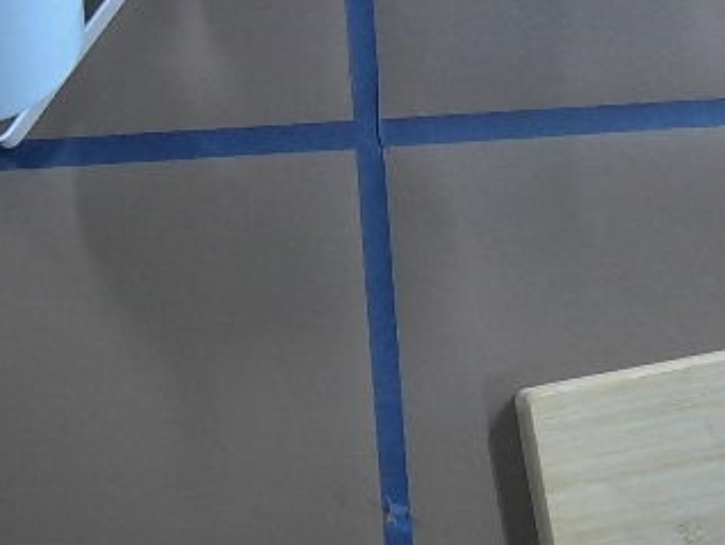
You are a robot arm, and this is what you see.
<question>At what distance from the camera does the point at (x=607, y=432) appear?</question>
<answer>It's about 367 millimetres away.</answer>
<question>Let me know the depth of the point at (x=429, y=543).</question>
<answer>Estimated at 370 millimetres.</answer>
<question>How far back from the lens is the point at (x=397, y=331)?</question>
<answer>I'd estimate 375 millimetres.</answer>
<question>What is the distance between the camera and the point at (x=457, y=493)?</question>
<answer>It's roughly 372 millimetres from the lens.</answer>
<question>Tell me how far into the scene the point at (x=429, y=299) sits, measured from the camera.</question>
<answer>Somewhere near 377 millimetres.</answer>
<question>Straight-line distance, the point at (x=76, y=117) to the point at (x=457, y=493)?</question>
<answer>About 187 millimetres, straight-line.</answer>
<question>How far is the point at (x=541, y=327) from me, looking through this camera?</question>
<answer>Its depth is about 379 millimetres.</answer>
